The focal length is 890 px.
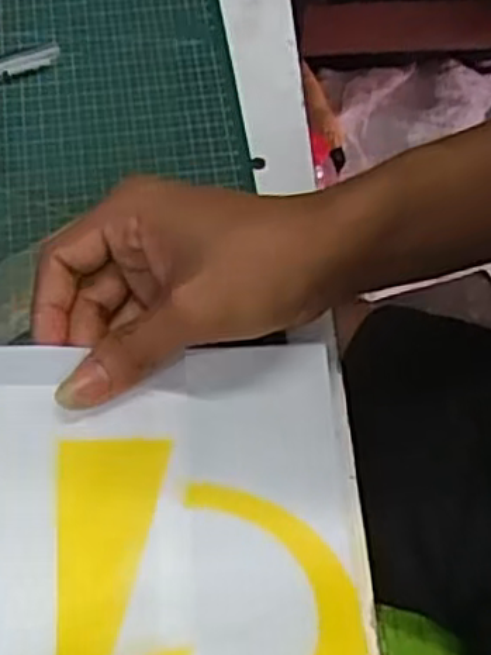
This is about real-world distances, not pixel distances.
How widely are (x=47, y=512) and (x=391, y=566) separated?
0.233 m

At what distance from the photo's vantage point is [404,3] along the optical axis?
3.475ft

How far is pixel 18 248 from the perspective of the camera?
1.442ft

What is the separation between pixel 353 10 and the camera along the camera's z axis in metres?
1.049

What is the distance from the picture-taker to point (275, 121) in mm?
509

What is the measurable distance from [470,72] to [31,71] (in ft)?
3.330

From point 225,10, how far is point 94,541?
33.4 cm

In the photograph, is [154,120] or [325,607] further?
[154,120]

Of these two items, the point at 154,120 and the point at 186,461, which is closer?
the point at 186,461

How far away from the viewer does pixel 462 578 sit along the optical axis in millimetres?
506

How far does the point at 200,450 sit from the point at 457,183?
15.6cm

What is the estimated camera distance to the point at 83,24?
0.510 metres

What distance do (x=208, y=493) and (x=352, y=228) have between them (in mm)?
120

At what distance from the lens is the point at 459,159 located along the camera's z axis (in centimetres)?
38.9

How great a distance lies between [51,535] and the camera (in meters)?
0.339

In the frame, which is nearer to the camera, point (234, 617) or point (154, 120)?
point (234, 617)

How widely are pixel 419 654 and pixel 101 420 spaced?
320 millimetres

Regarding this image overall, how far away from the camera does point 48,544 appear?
0.338 metres

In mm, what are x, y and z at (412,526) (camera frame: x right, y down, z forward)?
(89, 107, 497)

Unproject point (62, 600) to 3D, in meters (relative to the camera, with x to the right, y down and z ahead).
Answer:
(-0.069, 0.103, 0.331)

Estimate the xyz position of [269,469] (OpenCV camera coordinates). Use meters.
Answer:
(0.009, 0.057, 0.365)
